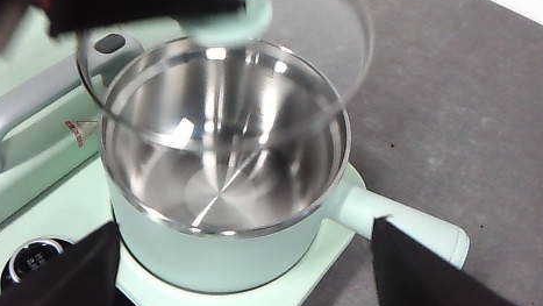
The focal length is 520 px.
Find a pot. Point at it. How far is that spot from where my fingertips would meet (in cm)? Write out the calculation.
Where the fingertips would meet: pixel (249, 236), depth ≈ 12.3 cm
Pot: pixel (227, 203), depth ≈ 38.2 cm
Forward = object depth − fingertip depth = 38.2 − 12.3 = 25.9 cm
Right of the fingertips ≈ -1.4 cm
Down from the fingertips ≈ 3.8 cm
Straight-line distance = √(forward² + right² + down²) = √(25.9² + (-1.4)² + 3.8²) = 26.2 cm
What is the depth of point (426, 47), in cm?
60.7
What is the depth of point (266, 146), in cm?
36.8
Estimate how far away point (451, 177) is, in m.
0.49
